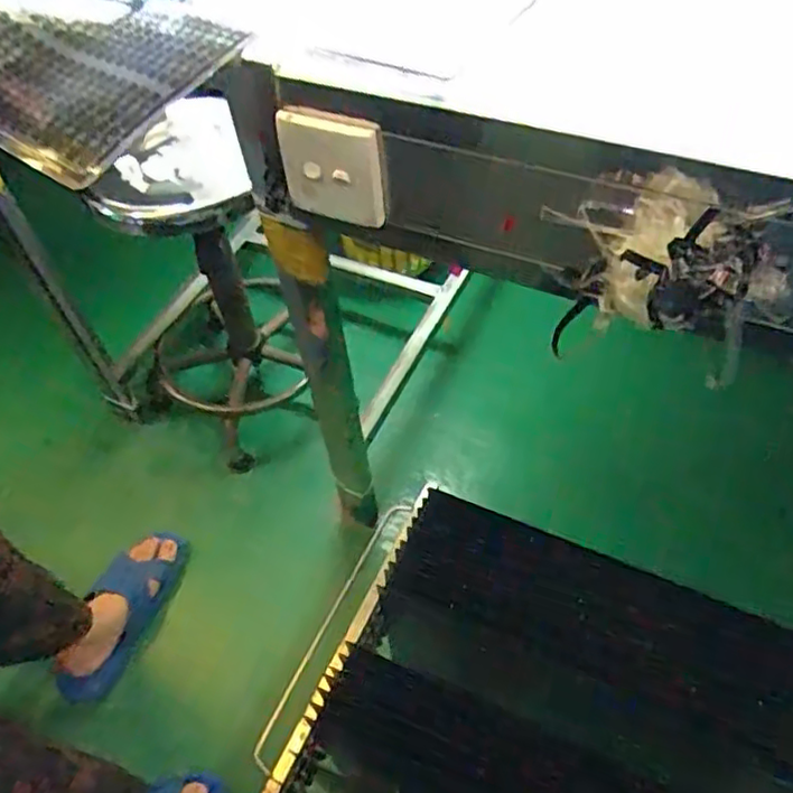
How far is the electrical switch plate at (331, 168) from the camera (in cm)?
58.2
